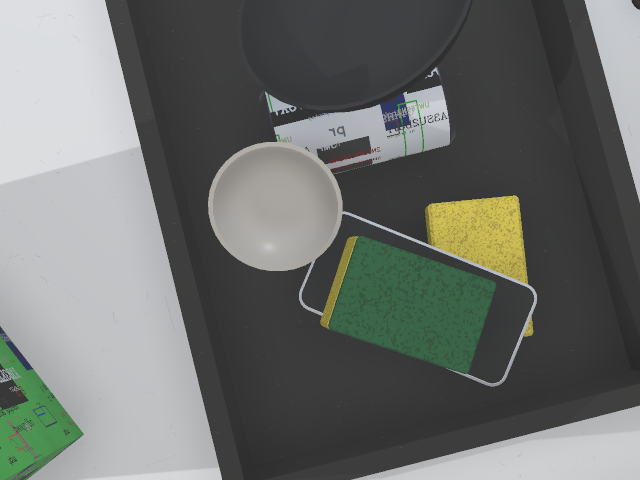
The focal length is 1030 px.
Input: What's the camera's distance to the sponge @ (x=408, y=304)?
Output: 639 mm
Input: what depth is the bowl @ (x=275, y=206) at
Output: 677 mm
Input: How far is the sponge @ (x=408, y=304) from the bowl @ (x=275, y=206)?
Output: 111 mm
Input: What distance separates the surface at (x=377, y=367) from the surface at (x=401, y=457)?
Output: 89 mm
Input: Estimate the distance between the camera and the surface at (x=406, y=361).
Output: 721 mm
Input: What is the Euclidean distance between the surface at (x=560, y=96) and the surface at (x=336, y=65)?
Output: 166 mm
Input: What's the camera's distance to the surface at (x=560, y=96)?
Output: 724 mm
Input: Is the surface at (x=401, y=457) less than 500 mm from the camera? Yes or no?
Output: no
